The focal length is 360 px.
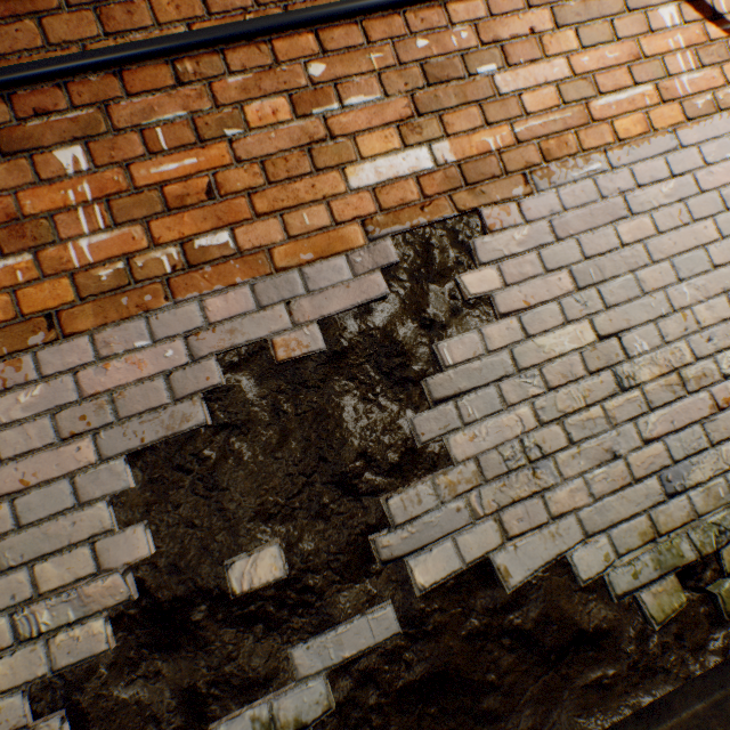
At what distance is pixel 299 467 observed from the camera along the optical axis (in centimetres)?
107

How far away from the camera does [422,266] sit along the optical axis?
1188 mm

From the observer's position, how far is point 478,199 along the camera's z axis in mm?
1228

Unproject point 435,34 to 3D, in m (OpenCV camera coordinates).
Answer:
(0.24, -1.14, 1.26)

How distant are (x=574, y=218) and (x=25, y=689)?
6.92ft

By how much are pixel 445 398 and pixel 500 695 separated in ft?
2.82

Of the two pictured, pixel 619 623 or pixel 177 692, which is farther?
pixel 619 623

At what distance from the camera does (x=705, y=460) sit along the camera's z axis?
4.01 ft

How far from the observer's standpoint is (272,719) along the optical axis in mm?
954

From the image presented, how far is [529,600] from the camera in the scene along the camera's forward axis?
1.09 metres

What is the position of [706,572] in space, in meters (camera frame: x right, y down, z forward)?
(1.09, 0.66, 1.17)

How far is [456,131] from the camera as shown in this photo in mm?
1256

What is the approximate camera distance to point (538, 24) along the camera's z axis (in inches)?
52.1

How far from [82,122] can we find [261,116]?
0.52 m

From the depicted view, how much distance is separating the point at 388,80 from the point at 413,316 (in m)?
0.81

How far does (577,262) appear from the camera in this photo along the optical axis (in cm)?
126

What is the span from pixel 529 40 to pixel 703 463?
160cm

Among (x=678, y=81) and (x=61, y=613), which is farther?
(x=678, y=81)

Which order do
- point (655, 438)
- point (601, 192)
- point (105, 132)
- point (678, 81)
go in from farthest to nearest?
1. point (678, 81)
2. point (601, 192)
3. point (655, 438)
4. point (105, 132)

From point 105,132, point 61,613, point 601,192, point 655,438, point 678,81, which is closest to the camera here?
point 61,613

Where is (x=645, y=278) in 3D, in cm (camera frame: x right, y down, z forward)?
(99, -30, 129)

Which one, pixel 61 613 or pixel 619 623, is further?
pixel 619 623

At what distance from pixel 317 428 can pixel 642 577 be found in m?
1.10
